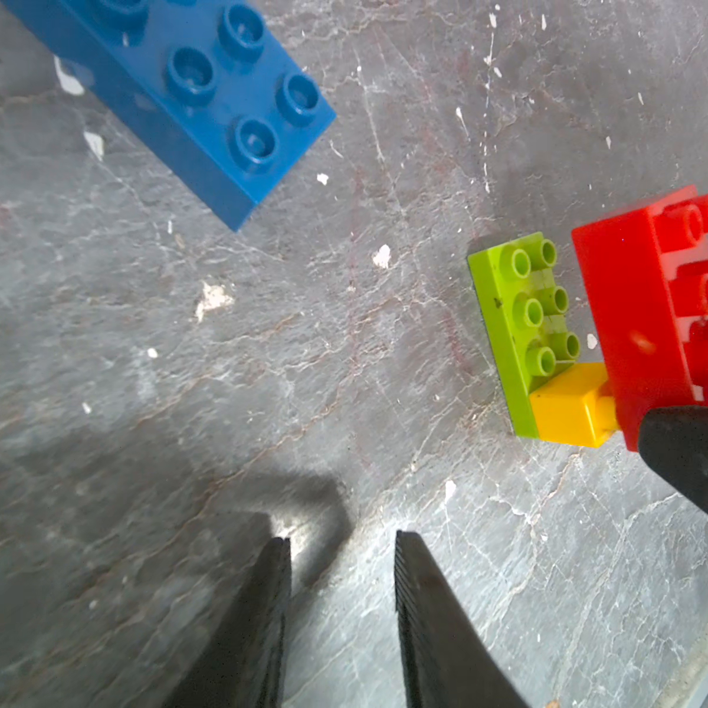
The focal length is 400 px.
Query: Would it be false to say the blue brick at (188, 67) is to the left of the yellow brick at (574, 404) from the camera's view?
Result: no
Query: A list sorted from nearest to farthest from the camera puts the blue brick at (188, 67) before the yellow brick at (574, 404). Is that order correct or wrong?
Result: correct
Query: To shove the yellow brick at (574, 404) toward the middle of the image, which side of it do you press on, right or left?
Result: right
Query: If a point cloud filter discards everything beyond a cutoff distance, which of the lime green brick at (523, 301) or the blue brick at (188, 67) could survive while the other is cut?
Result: the blue brick
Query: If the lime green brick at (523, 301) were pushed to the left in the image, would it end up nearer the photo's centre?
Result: yes
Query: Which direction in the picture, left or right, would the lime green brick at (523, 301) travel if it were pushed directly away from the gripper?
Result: right
